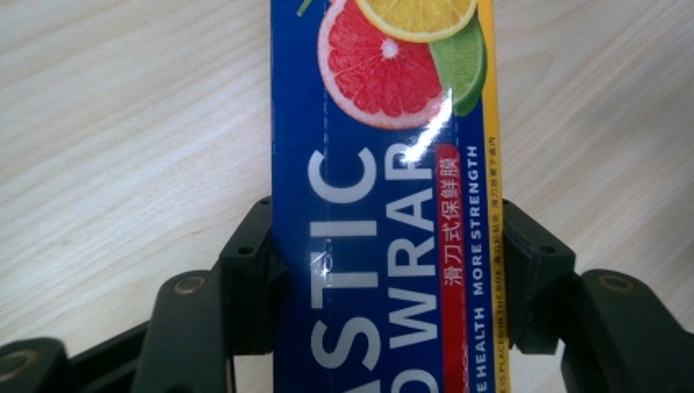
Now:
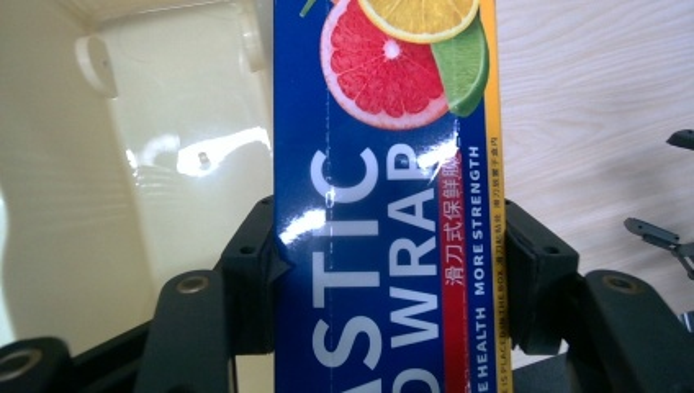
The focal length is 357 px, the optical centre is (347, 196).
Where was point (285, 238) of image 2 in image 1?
moved
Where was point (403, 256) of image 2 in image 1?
moved
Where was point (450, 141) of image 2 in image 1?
moved
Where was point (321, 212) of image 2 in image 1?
moved
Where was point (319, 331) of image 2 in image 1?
moved
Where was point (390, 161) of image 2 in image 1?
moved
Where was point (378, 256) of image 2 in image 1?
moved
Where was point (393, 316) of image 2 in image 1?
moved
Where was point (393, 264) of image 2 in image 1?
moved
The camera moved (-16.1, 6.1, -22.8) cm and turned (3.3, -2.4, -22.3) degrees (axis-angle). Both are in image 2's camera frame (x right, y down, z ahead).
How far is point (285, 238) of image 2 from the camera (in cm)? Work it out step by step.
Match in image 1: it moved, so can't triangulate
Depth ≈ 8.0 cm
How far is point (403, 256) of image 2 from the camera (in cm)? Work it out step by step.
Match in image 1: it moved, so can't triangulate
Depth ≈ 8.0 cm
